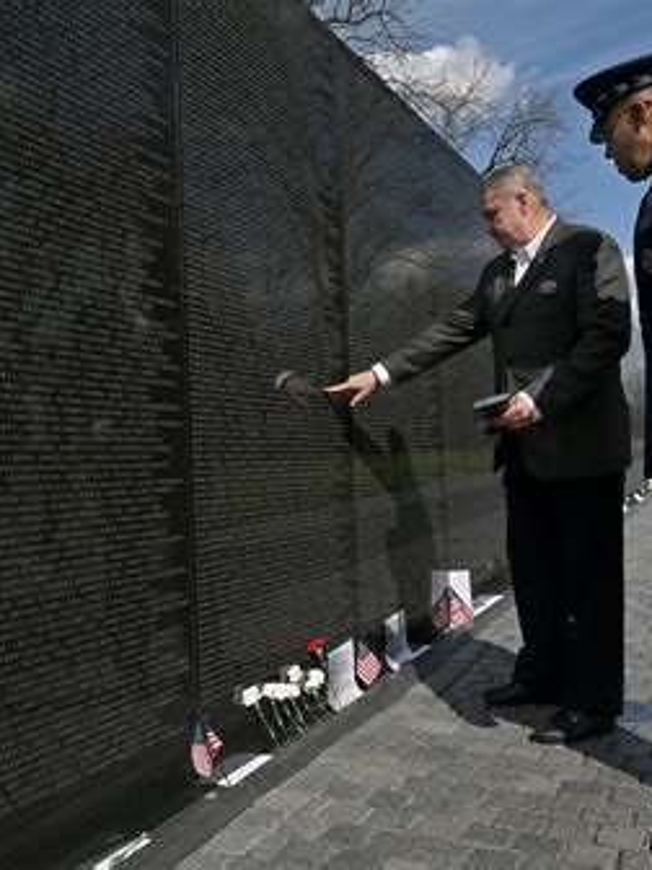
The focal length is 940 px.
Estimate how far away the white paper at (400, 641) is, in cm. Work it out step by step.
Edge pixels: (384, 619), (411, 662)
True size: about 26.1 cm
Size in pixels = sqrt((411 - 384)^2 + (662 - 619)^2) = 51 px
Depth = focal length * true size / size in pixels = 940 * 26.1 / 51 = 481.1 cm
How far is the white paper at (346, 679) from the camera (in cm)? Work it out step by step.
Edge pixels: (336, 646), (347, 707)
True size: about 26.9 cm
Size in pixels = sqrt((347 - 336)^2 + (707 - 646)^2) = 62 px
Depth = focal length * true size / size in pixels = 940 * 26.9 / 62 = 407.8 cm
